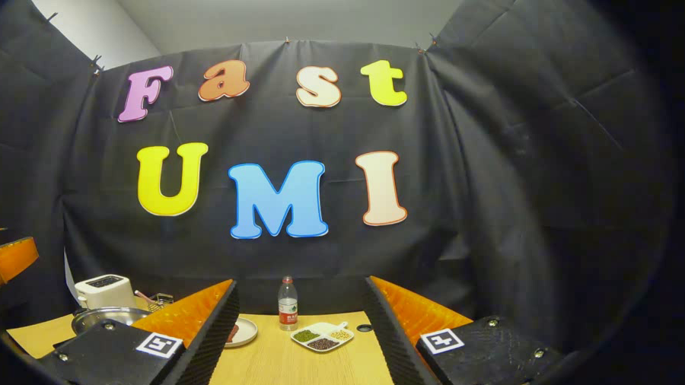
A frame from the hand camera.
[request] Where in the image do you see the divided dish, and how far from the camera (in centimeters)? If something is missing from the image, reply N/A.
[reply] [323, 337], 61.0 centimetres
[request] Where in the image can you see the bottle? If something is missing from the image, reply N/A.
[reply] [288, 303]
